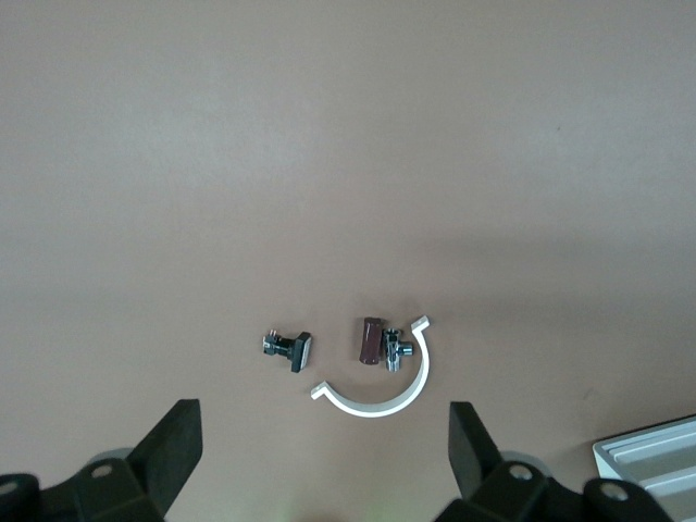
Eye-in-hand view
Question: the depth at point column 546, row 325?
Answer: Roughly 596mm.

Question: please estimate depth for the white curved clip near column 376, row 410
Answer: It's about 608mm away.

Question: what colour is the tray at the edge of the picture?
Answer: it's white, or a very pale grey.

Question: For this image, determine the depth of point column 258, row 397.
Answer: Roughly 623mm from the viewpoint.

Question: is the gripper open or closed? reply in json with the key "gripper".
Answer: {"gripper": "open"}

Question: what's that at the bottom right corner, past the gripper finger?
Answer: it's part of a pale plastic tray or container with a ridged rim.

